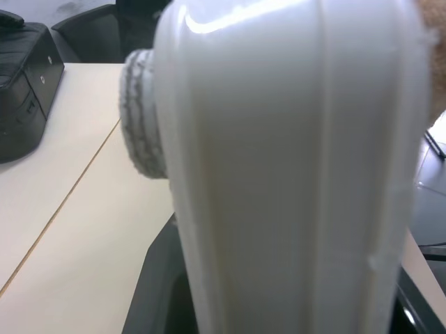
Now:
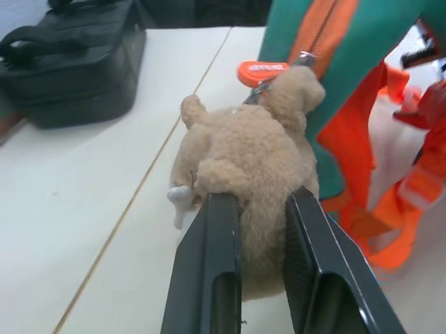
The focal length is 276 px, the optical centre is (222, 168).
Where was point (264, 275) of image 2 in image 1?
moved
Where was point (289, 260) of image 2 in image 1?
on the gripper
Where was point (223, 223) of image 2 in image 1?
on the gripper
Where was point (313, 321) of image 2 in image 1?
on the gripper
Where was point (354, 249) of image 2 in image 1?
on the gripper
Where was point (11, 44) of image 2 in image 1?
out of view
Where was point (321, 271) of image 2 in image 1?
on the gripper
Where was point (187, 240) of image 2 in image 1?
on the gripper
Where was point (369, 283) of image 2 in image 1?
on the gripper
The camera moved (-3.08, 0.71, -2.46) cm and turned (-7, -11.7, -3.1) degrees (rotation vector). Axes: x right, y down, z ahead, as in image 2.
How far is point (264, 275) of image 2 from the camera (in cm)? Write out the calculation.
Match in image 1: it moved, so can't triangulate
Depth by eye ~ 7.6 cm
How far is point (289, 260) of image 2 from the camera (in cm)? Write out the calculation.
Match in image 1: it moves with the camera, so can't triangulate
Depth by eye ~ 7.1 cm
